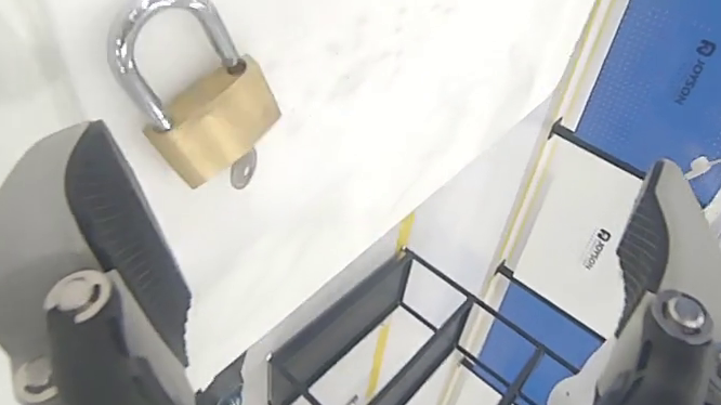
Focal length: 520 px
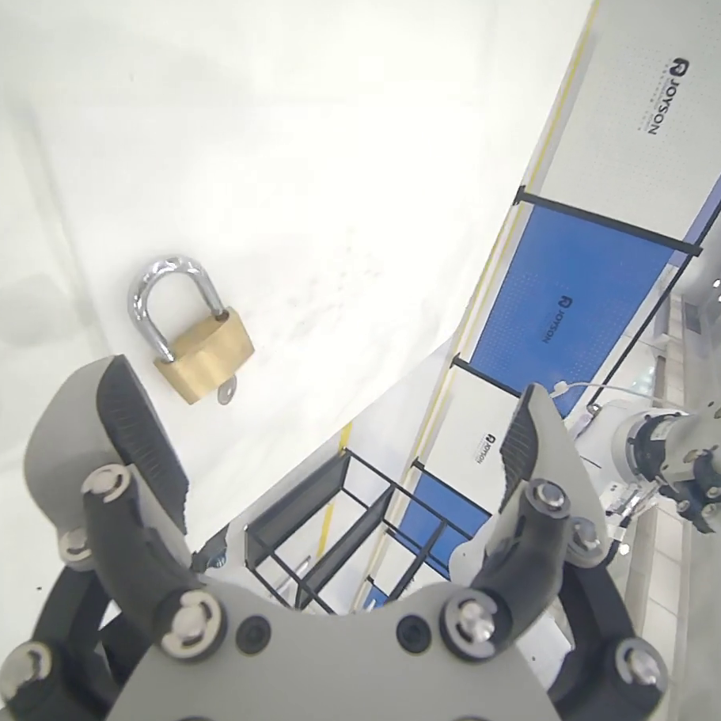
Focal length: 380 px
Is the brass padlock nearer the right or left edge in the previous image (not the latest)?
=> left
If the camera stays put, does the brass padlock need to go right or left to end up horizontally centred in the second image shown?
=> right
